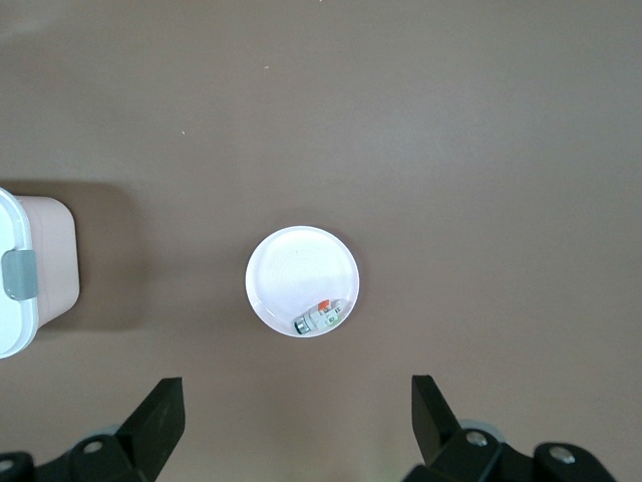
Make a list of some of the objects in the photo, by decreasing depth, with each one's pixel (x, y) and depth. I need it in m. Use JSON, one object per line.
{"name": "white plate", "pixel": [293, 269], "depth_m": 0.635}
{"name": "small white bottle", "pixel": [328, 312], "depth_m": 0.619}
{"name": "white plastic container", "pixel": [39, 281], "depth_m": 0.533}

